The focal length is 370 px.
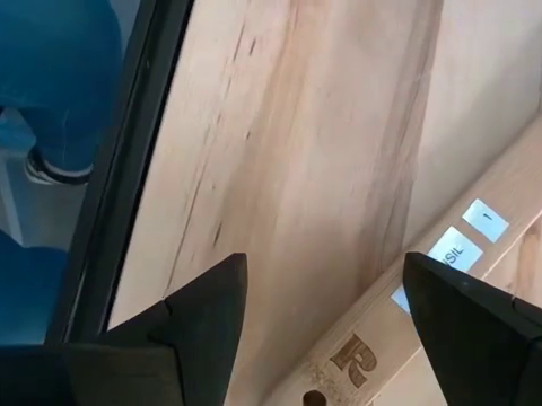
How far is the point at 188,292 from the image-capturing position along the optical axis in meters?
0.078

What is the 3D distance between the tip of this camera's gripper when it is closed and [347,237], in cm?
2.1

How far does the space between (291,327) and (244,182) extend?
0.177 feet

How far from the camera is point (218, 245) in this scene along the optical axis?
13.3cm

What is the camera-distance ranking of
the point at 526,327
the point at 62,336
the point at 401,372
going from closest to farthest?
the point at 526,327, the point at 401,372, the point at 62,336

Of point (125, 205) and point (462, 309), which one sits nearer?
point (462, 309)

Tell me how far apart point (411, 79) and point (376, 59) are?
0.015 metres

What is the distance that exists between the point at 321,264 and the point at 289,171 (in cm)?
3.5

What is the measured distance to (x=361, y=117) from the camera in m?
0.131

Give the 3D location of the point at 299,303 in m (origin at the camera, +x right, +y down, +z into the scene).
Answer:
(0.010, 0.035, 0.126)

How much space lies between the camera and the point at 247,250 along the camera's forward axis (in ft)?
0.431

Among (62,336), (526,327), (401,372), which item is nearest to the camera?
(526,327)

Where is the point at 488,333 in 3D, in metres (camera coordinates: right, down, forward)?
(0.041, 0.024, 0.065)

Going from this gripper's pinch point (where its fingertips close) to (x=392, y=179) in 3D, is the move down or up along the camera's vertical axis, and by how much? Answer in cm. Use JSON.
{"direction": "up", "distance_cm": 2.7}

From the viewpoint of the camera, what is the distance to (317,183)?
0.428 feet

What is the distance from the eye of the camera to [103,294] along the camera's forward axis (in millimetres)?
137

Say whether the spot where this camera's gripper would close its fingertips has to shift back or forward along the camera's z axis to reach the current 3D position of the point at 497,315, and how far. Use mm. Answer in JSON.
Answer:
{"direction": "back", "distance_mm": 44}

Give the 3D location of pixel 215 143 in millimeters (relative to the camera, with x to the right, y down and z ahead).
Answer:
(-21, -22, 139)

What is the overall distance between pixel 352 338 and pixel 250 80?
0.329ft

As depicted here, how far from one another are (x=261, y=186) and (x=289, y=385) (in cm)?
6.9

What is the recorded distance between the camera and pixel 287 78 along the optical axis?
0.137 m

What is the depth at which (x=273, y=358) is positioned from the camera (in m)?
0.125

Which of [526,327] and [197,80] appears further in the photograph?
[197,80]

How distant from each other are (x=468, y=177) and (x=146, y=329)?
0.366ft

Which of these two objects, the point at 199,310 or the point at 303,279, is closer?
the point at 199,310

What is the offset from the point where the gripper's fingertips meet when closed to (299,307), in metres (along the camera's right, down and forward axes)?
(-0.009, 0.018, 0.018)

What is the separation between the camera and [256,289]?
0.424 ft
